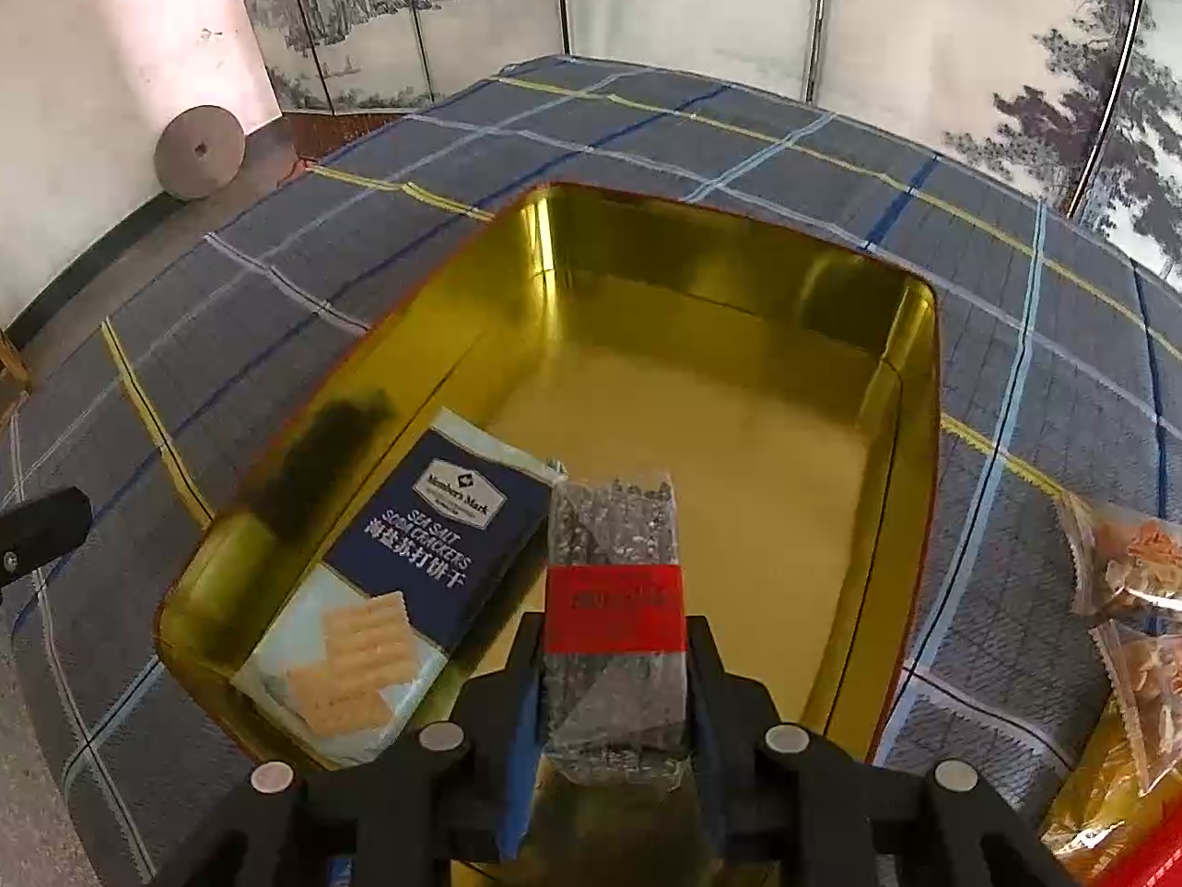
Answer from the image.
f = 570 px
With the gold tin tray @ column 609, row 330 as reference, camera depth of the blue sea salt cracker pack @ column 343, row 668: closer.
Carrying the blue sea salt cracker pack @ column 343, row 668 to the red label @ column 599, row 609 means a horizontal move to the right in the frame.
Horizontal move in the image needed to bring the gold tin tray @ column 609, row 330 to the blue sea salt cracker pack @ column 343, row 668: left.
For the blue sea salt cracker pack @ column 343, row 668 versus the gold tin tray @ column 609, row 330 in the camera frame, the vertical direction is down.
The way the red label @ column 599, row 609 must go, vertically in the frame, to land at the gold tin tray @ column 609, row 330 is up.
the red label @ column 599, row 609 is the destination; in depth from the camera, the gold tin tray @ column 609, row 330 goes closer
